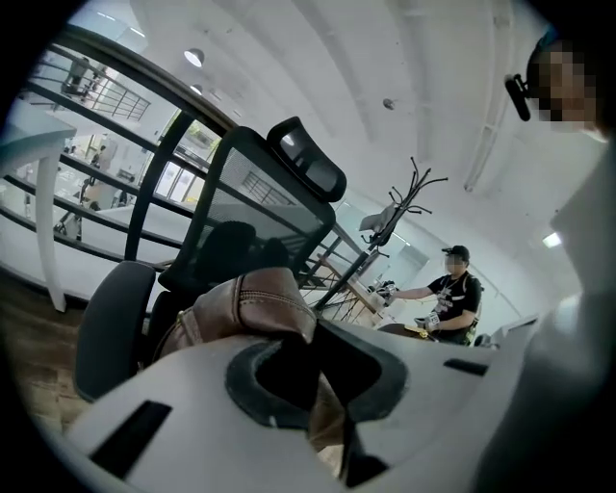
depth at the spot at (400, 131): 2.269 m.
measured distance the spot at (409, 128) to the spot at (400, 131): 0.239 m.
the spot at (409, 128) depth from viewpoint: 2.053 m.
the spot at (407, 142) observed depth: 2.401 m.
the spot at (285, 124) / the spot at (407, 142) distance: 3.582 m.
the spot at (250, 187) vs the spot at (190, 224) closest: The spot at (190, 224).
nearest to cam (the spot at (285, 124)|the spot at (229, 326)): The spot at (229, 326).
